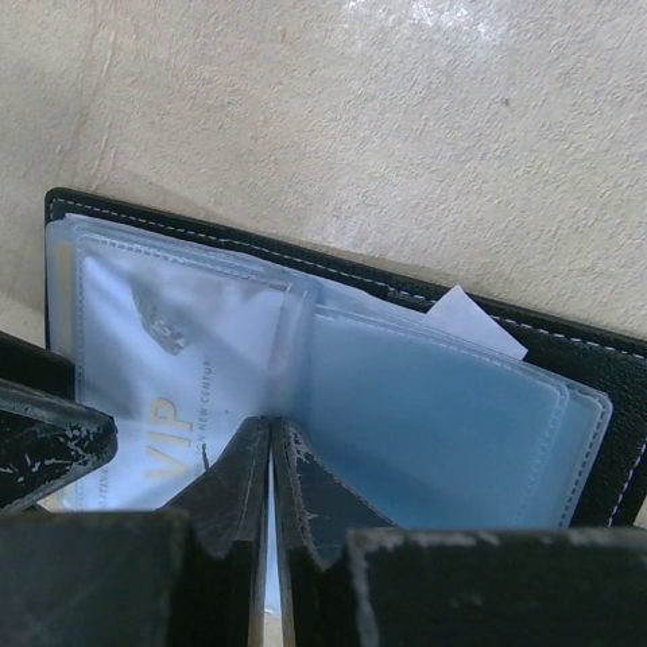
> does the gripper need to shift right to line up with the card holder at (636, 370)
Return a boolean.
true
